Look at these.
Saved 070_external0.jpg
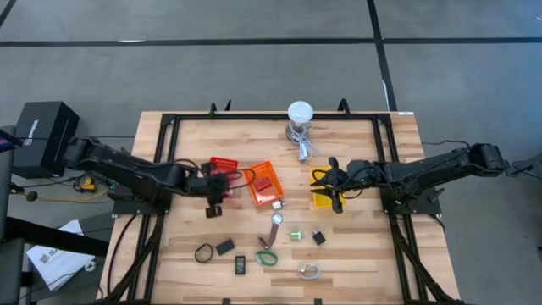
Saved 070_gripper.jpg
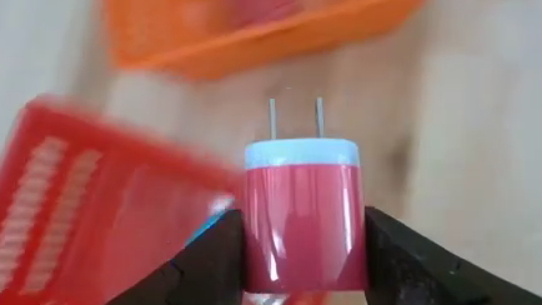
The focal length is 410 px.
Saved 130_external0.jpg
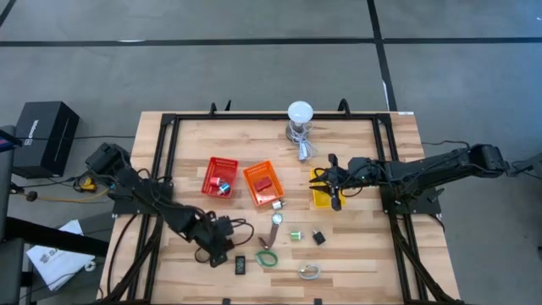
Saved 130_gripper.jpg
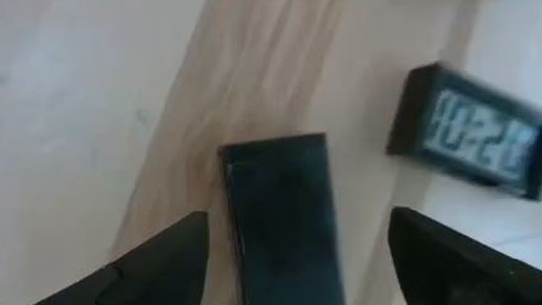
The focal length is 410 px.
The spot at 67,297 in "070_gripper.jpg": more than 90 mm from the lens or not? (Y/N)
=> Y
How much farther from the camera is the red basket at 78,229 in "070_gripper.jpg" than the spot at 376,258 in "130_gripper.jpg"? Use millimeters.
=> 66 mm
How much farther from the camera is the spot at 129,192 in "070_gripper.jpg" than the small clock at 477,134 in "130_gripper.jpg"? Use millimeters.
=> 73 mm
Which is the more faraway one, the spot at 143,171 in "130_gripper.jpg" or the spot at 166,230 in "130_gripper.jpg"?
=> The spot at 143,171 in "130_gripper.jpg"
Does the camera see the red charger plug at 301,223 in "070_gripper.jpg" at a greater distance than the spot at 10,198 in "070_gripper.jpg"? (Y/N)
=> N
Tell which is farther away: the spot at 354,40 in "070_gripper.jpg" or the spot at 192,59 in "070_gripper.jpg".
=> The spot at 354,40 in "070_gripper.jpg"
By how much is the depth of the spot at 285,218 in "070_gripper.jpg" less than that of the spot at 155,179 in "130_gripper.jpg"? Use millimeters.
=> 48 mm
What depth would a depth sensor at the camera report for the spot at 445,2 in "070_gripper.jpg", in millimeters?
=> About 221 mm
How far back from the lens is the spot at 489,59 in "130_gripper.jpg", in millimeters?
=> About 169 mm
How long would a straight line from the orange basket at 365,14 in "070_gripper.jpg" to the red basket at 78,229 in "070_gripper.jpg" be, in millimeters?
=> About 188 mm
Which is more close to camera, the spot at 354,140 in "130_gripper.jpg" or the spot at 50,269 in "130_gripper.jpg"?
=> The spot at 50,269 in "130_gripper.jpg"
